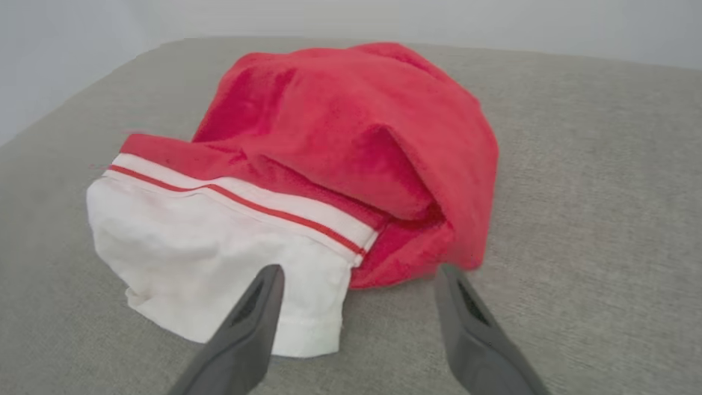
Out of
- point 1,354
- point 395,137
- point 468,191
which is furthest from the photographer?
point 1,354

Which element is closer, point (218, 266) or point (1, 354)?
point (218, 266)

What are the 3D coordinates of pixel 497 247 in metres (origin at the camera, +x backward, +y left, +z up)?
(-0.198, -0.078, -0.027)

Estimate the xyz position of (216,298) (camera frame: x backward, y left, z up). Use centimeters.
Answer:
(-18.0, 6.6, -4.9)

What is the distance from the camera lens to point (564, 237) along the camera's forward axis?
0.639 ft

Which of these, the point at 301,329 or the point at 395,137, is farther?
the point at 301,329

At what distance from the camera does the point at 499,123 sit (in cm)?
26.8

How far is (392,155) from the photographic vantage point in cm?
15.2

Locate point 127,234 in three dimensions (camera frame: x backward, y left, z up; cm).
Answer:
(-18.0, 11.0, -1.8)

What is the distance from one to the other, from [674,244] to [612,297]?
4.8cm

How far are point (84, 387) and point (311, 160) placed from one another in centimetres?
18.7

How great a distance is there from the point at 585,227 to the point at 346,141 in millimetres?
139

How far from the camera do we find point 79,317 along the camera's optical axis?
23.5 centimetres

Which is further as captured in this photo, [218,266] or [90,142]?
[90,142]

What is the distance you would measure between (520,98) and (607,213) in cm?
12.4

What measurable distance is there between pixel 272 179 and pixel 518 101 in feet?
0.677

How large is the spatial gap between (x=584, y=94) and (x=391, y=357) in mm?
245

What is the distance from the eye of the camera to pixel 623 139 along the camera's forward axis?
9.44 inches

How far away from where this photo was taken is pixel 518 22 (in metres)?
0.493

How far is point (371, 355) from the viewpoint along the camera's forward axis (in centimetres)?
17.5

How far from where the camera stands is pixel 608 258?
0.183 meters

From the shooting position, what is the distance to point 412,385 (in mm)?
163

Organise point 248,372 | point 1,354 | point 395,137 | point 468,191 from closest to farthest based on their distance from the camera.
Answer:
1. point 248,372
2. point 395,137
3. point 468,191
4. point 1,354
